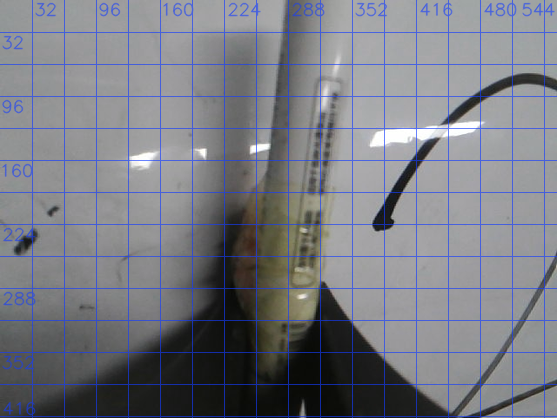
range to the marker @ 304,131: 8.6 cm
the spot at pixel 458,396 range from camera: 16.1 cm
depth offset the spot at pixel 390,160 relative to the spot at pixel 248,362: 4.3 cm
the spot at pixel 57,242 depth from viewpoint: 10.0 cm
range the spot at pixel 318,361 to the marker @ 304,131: 4.6 cm
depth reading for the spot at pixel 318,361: 8.6 cm
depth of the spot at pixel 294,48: 8.4 cm
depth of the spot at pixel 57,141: 9.7 cm
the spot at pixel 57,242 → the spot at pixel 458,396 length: 14.7 cm
